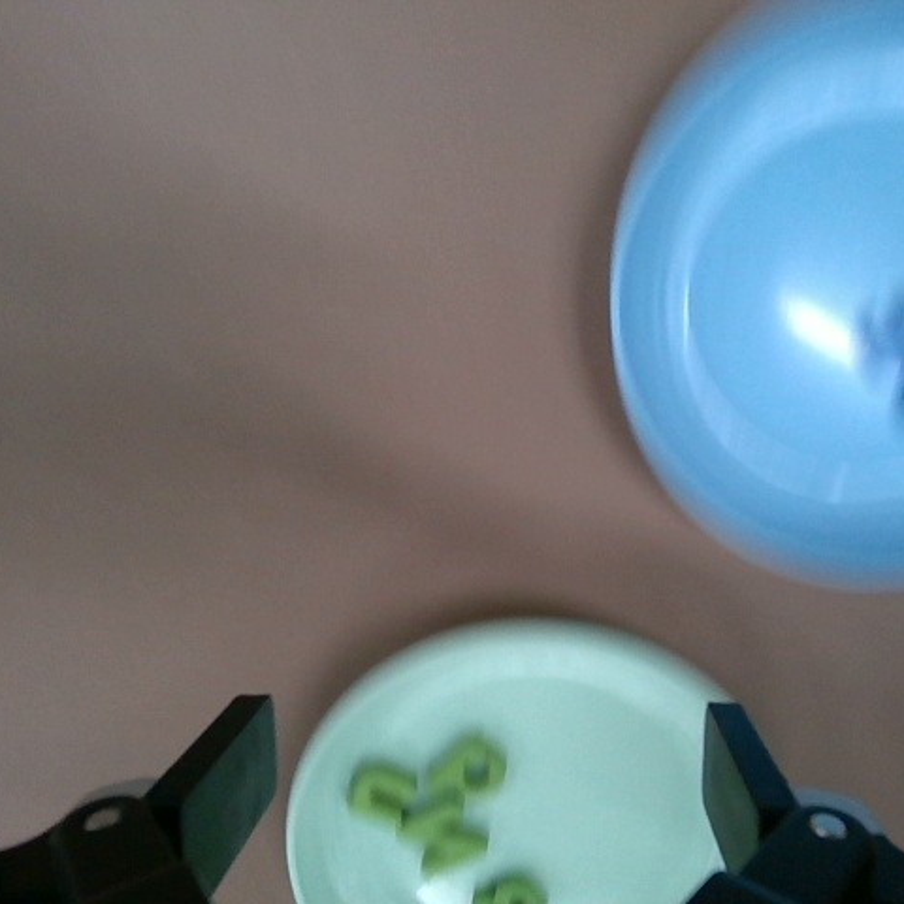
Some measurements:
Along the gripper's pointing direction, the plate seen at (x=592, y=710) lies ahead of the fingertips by 11 centimeters.
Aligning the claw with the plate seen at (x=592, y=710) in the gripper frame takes 3 centimeters to the right and 4 centimeters down.
